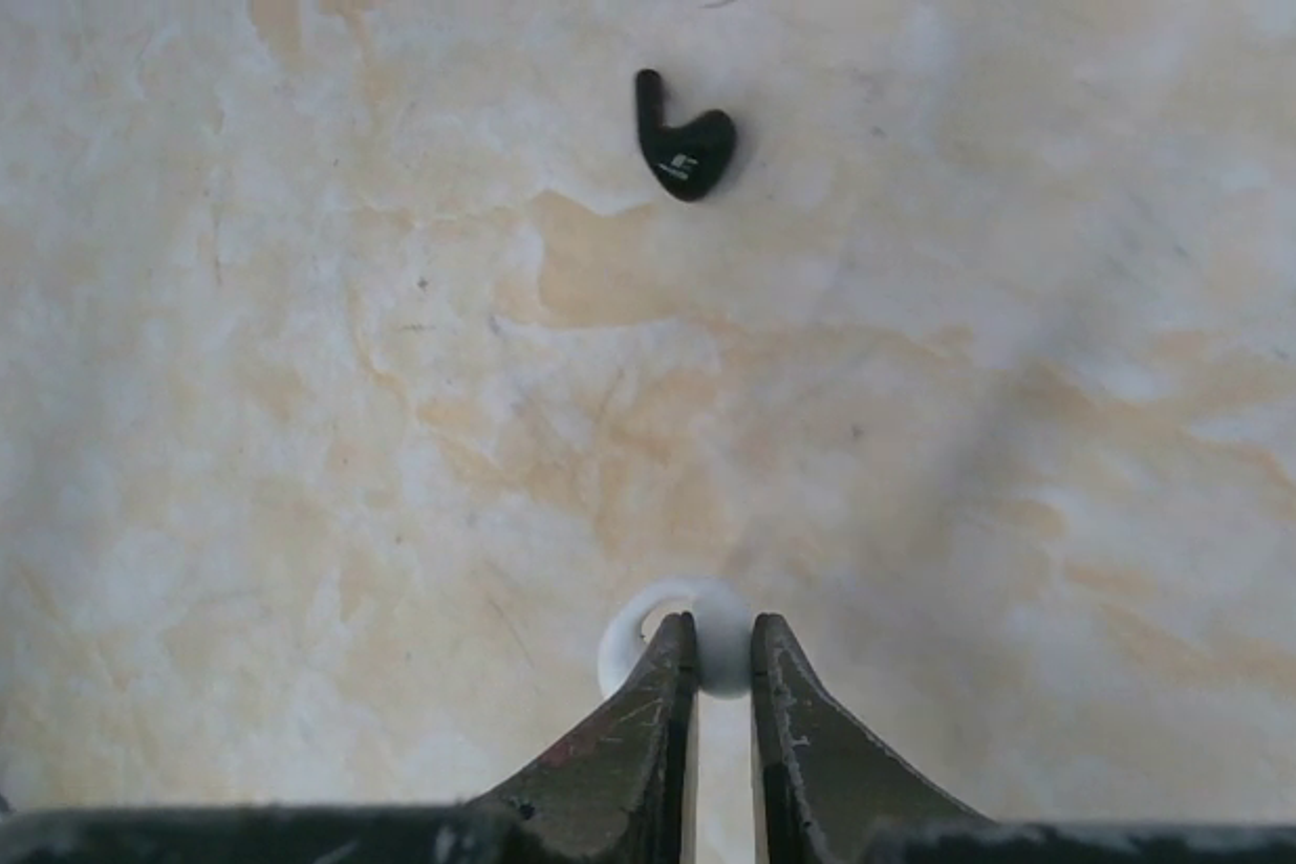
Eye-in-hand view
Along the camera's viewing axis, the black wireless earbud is 17 cm out.
